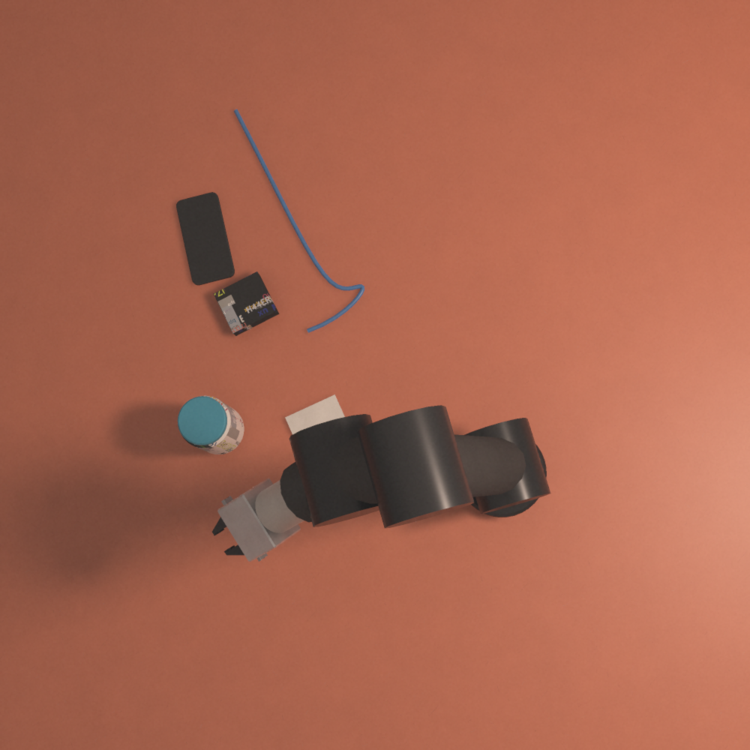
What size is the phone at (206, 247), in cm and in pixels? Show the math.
Real span ~ 14.1 cm
Endpoints: (195, 196), (214, 280)
Span in the image = sqrt((214 - 195)**2 + (280 - 196)**2) = 86 px
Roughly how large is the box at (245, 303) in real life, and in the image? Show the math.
Real span ~ 7.5 cm
Endpoints: (224, 314), (268, 292)
Span in the image = sqrt((268 - 224)**2 + (314 - 292)**2) = 49 px
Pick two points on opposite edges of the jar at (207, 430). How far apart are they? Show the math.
Real span ~ 7.3 cm
Endpoints: (199, 448), (222, 402)
Span in the image = sqrt((222 - 199)**2 + (448 - 402)**2) = 51 px
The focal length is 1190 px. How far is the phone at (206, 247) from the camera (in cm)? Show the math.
Depth = focal length * real span / span in the image = 1190 * 14.1 / 86 = 195.1 cm
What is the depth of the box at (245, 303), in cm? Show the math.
Depth = focal length * real span / span in the image = 1190 * 7.5 / 49 = 182.1 cm
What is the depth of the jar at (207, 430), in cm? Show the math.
Depth = focal length * real span / span in the image = 1190 * 7.3 / 51 = 170.3 cm
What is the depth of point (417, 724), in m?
1.74
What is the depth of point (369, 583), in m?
1.78
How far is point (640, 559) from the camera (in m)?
1.75
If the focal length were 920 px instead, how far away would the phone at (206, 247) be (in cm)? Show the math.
Depth = focal length * real span / span in the image = 920 * 14.1 / 86 = 150.8 cm
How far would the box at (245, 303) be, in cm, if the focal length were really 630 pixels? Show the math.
Depth = focal length * real span / span in the image = 630 * 7.5 / 49 = 96.4 cm
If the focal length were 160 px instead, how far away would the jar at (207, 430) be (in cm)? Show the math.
Depth = focal length * real span / span in the image = 160 * 7.3 / 51 = 22.9 cm
